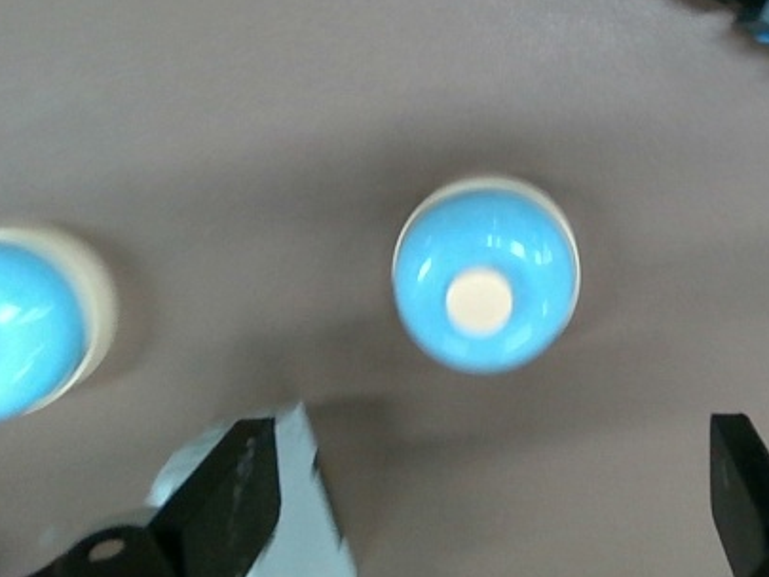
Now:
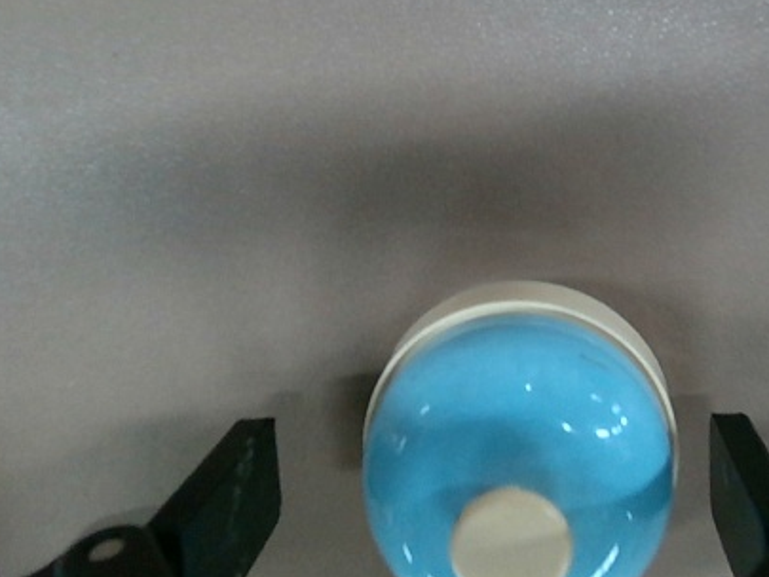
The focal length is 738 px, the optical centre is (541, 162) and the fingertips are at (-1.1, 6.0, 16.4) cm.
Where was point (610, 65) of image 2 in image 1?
[548, 46]
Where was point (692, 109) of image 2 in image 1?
[597, 76]
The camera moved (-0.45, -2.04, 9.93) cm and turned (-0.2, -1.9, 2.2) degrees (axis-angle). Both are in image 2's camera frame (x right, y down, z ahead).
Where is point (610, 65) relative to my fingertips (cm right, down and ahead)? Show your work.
In image 1: (548, 46)
Lens distortion: small
With the camera's turn undone = (548, 46) rotated by (0.2, 1.9, -2.2) degrees = (568, 43)
Shift in x = 568 - 610 = -42 px
Pixels from centre = 568 - 541 = 27 px
Depth = (focal length * move right - pixels from centre * move ahead) / shift = (738 * (-0.45) - 27 * 9.93) / (-42) = (-332.1 - 268.11) / (-42) = -600.21 / (-42) = 14.3 cm
Right of the camera = (x - centre x) * depth / focal length = (610 - 541) * 14.3 / 738 = 1.3 cm
Down from the camera = (y - centre y) * depth / focal length = (65 - 162) * 14.3 / 738 = -1.9 cm
From the fingertips = (right, down, depth) - fingertips = (1.3, -1.9, 14.3) - (-1.1, 6.0, 16.4) = (2.4, -7.9, -2.1) cm
Between the fingers? no
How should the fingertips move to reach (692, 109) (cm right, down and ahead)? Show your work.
In image 1: (597, 76)
Lens distortion: small
With the camera's turn undone = (597, 76) rotated by (0.2, 1.9, -2.2) degrees = (618, 71)
Shift in x = 618 - 692 = -74 px
Pixels from centre = 618 - 541 = 77 px
Depth = (focal length * move right - pixels from centre * move ahead) / shift = (738 * (-0.45) - 77 * 9.93) / (-74) = (-332.1 - 764.61) / (-74) = -1096.71 / (-74) = 14.8 cm
Right of the camera = (x - centre x) * depth / focal length = (692 - 541) * 14.8 / 738 = 3.0 cm
Down from the camera = (y - centre y) * depth / focal length = (109 - 162) * 14.8 / 738 = -1.1 cm
From the fingertips = (right, down, depth) - fingertips = (3.0, -1.1, 14.8) - (-1.1, 6.0, 16.4) = (4.1, -7.1, -1.6) cm
Between the fingers? no
